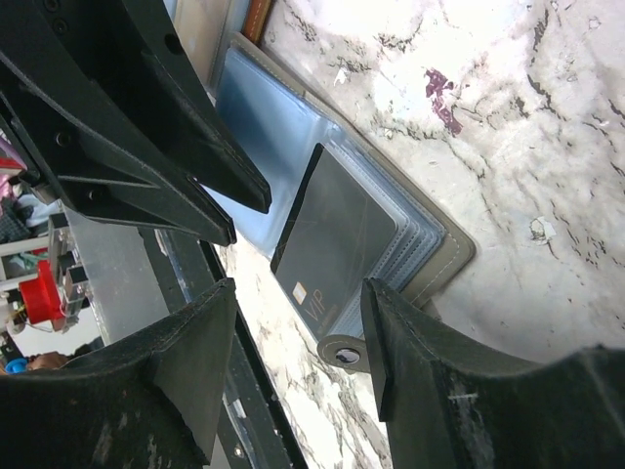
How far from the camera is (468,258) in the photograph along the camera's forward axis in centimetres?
14.0

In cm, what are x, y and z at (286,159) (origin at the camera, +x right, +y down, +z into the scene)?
(-1.4, -3.8, 18.7)

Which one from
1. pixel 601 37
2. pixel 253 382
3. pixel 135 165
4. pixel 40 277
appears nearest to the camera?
pixel 601 37

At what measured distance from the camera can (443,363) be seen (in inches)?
2.64

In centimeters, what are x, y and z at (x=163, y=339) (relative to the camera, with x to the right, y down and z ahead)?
(-3.5, 2.3, 8.7)

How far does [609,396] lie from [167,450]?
0.081 m

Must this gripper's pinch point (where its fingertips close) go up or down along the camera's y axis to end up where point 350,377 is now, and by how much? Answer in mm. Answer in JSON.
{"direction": "down", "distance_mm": 57}

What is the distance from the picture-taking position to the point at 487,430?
51 millimetres

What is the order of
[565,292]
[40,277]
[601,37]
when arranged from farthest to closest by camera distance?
1. [40,277]
2. [565,292]
3. [601,37]

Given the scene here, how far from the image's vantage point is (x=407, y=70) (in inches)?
5.57

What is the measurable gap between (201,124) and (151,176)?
0.032 metres

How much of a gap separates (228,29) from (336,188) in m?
0.110

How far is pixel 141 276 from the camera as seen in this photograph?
45.4 cm

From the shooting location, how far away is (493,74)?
0.120 metres

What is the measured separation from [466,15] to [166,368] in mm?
134

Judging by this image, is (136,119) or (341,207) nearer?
(341,207)

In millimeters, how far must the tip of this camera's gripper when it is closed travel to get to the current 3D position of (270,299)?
108

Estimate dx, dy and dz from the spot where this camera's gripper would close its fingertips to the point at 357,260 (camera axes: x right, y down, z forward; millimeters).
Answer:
(24, -10, 14)

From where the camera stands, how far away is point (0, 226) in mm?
1724

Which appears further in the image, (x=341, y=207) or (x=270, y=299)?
(x=270, y=299)

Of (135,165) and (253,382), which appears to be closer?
(135,165)

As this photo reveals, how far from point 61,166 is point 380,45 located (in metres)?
0.143

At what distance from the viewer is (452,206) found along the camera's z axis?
141 millimetres

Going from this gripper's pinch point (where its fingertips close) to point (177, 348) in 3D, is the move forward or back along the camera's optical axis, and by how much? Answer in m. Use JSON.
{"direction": "back", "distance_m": 0.063}

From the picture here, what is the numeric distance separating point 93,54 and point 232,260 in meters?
0.154

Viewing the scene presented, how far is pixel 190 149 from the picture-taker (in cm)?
18.0

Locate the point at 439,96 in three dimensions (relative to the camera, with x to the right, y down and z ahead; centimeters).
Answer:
(4.4, -5.0, 13.5)
